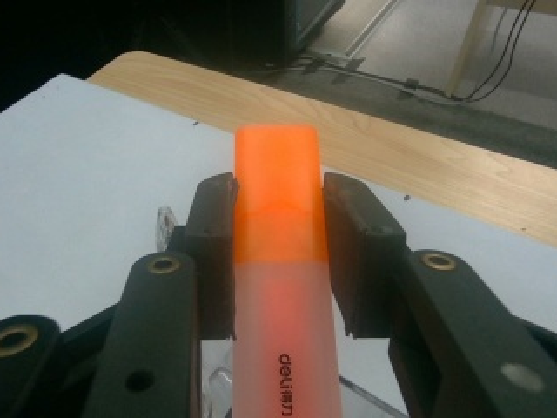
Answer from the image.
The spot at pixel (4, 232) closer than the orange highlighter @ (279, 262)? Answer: nope
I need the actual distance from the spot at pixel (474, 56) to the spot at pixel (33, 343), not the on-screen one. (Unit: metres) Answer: 1.87 m
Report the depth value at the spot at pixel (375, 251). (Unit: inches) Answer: 3 in
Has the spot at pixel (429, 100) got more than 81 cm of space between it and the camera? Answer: yep
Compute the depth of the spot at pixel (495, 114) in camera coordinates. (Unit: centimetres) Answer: 138 cm
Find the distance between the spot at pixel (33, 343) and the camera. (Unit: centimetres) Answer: 5 cm
